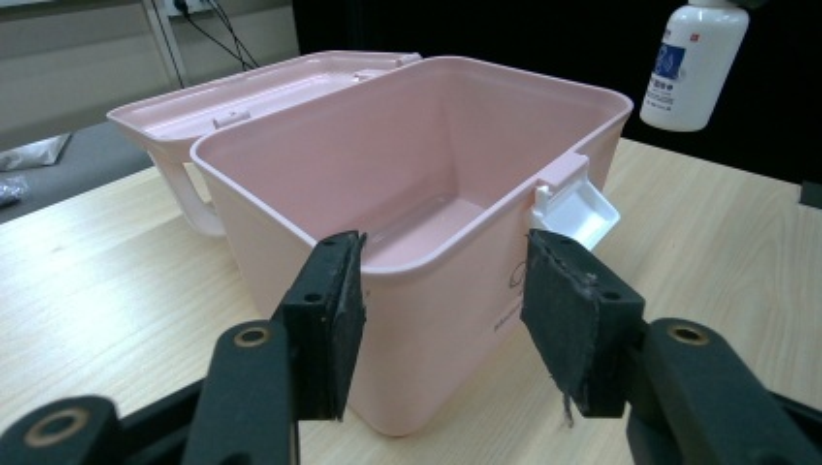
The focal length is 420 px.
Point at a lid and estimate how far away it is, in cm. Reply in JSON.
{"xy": [163, 121], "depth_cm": 32.7}
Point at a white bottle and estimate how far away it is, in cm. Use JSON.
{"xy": [706, 28], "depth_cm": 18.2}
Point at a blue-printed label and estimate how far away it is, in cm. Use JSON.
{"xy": [671, 53], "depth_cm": 19.5}
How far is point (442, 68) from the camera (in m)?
0.331
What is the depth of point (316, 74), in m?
0.425
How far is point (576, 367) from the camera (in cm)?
7.6
